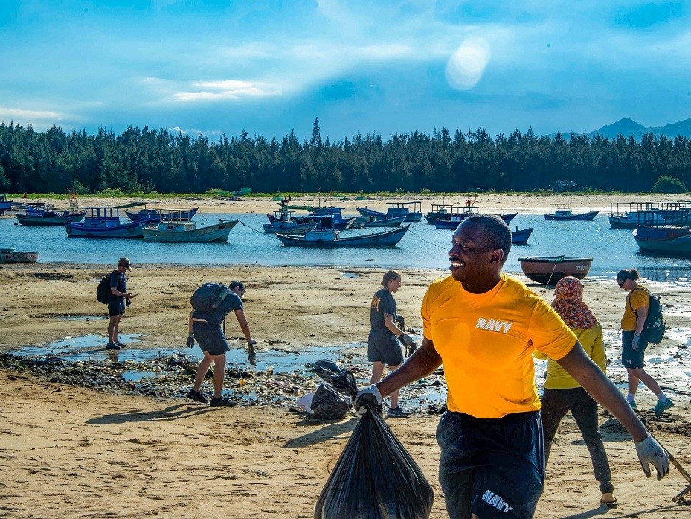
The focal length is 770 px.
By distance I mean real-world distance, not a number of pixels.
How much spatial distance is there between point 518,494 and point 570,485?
10.4ft

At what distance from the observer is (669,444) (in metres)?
7.53

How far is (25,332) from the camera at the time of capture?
14.2 m

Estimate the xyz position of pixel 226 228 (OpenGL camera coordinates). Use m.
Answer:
(-7.29, 1.91, -47.25)

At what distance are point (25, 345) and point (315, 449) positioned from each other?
761 cm

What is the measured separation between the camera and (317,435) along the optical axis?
786 cm

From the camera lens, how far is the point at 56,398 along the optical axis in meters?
9.22

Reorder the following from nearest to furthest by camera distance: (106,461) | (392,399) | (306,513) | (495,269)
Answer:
(495,269)
(306,513)
(106,461)
(392,399)

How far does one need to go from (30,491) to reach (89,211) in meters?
72.8

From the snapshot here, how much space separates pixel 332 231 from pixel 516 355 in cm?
4109

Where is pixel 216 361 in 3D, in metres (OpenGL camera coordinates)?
(-1.52, -1.20, -9.11)

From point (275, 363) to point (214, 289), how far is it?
127 inches

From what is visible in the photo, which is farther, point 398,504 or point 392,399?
point 392,399

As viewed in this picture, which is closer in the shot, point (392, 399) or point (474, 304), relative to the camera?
point (474, 304)

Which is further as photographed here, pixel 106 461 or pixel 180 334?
pixel 180 334

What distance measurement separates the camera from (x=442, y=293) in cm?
355

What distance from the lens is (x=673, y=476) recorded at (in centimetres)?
633

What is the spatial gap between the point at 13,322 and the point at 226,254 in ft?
82.5

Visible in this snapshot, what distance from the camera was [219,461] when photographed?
22.0 feet

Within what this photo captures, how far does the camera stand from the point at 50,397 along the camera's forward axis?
9.24m

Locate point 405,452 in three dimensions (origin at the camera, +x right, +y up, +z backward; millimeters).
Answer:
(294, -951, -3815)

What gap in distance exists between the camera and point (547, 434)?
573 cm

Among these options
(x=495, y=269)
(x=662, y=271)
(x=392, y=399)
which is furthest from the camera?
(x=662, y=271)
